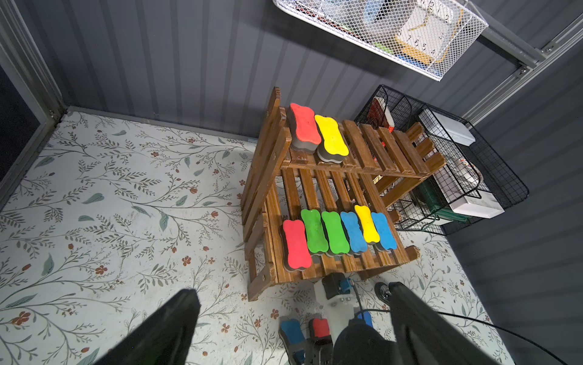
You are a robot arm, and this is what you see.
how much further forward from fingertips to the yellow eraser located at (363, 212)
26.1 cm
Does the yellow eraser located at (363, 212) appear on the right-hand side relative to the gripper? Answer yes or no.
Yes
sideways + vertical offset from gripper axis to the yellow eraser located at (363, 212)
Right by 13.7 cm, then down by 13.4 cm
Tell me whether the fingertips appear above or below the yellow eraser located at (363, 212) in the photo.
Below
